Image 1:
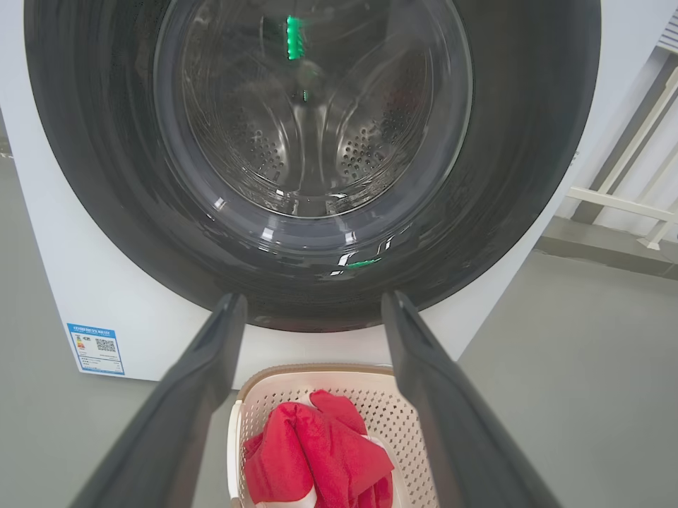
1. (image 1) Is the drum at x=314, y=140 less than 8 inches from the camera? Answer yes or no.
No
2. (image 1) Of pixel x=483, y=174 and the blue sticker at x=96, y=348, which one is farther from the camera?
The blue sticker at x=96, y=348
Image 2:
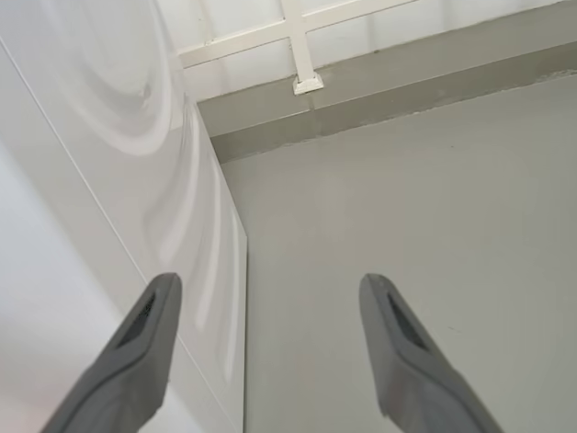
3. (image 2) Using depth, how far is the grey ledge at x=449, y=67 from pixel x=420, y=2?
Roughly 9 inches
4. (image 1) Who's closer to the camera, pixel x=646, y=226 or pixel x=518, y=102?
Pixel x=518, y=102
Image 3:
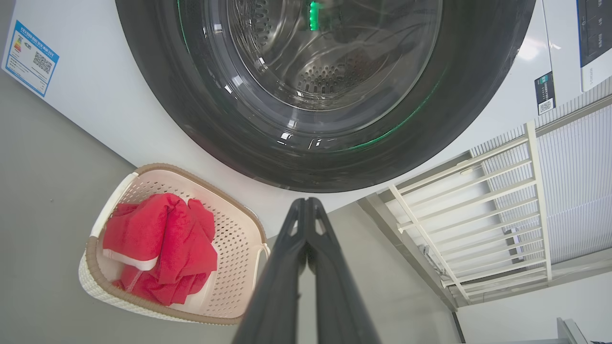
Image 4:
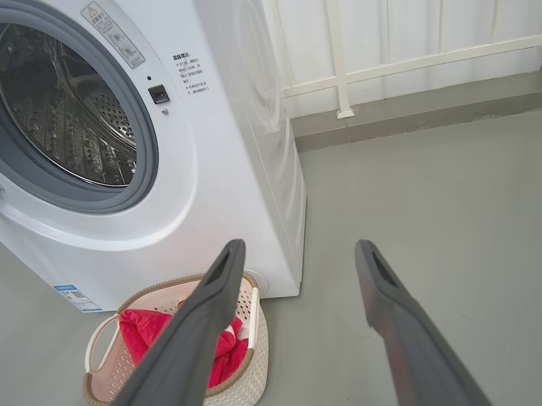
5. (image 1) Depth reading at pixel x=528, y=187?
Roughly 14 inches
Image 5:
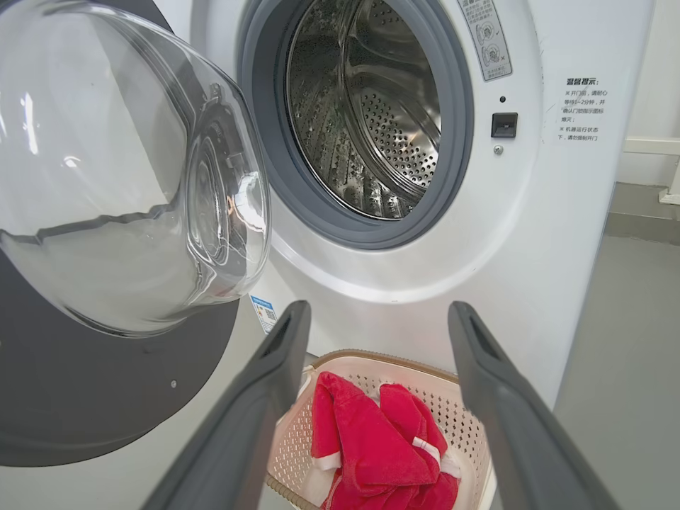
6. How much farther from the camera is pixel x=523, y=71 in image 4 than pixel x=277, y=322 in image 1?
26 inches
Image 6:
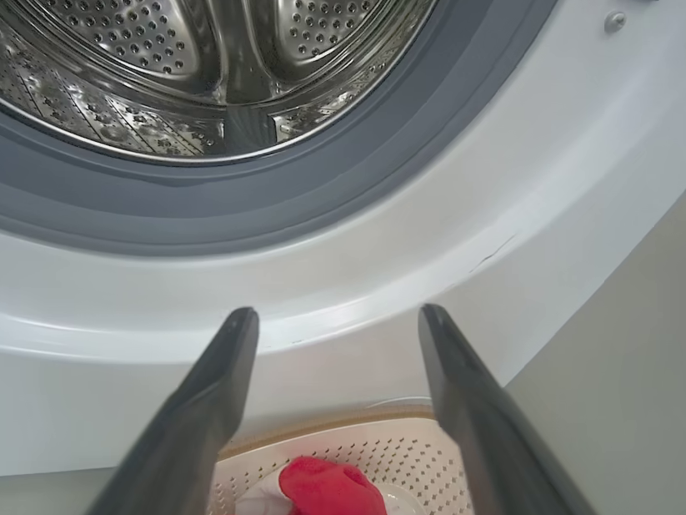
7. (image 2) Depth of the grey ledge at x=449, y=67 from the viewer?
Roughly 42 inches
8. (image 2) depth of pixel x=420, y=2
Roughly 46 inches
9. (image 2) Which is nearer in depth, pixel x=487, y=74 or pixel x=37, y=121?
Pixel x=37, y=121
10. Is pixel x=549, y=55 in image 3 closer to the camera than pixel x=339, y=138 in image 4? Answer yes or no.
Yes
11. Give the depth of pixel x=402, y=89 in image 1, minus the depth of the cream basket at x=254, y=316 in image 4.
-3 inches
